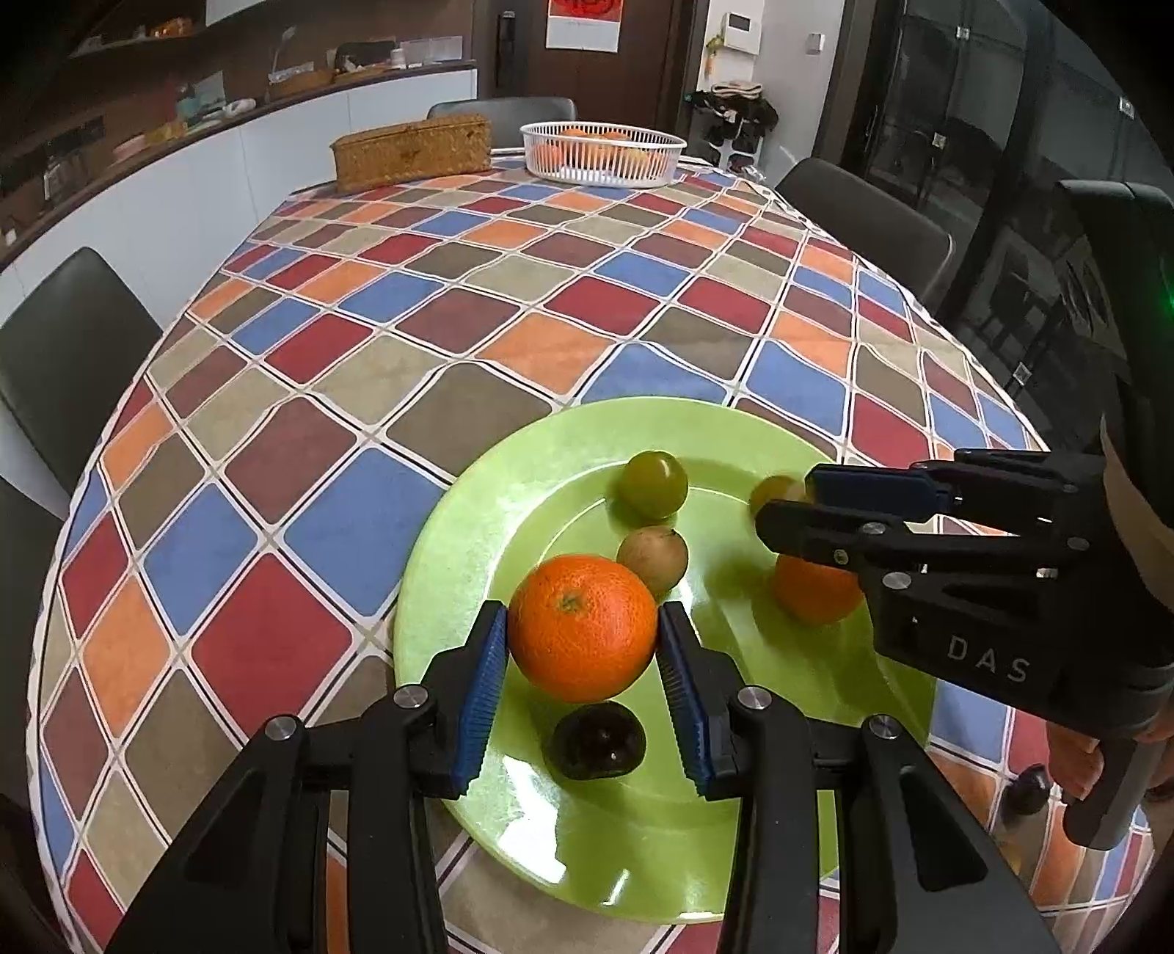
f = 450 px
### Judging by the image, how wide do you think the orange is?
[a] 1.2 cm
[b] 2.6 cm
[c] 3.7 cm
[d] 1.8 cm
c

### Please report the distance between the lens and the dark fruit.
[a] 28.2 cm
[b] 18.4 cm
[c] 12.1 cm
c

### Compute the depth of the green plate in camera coordinates.
[a] 16.3 cm
[b] 8.2 cm
[c] 32.3 cm
a

### Depth reading at the orange?
[a] 22.3 cm
[b] 48.4 cm
[c] 105.0 cm
[d] 10.3 cm
d

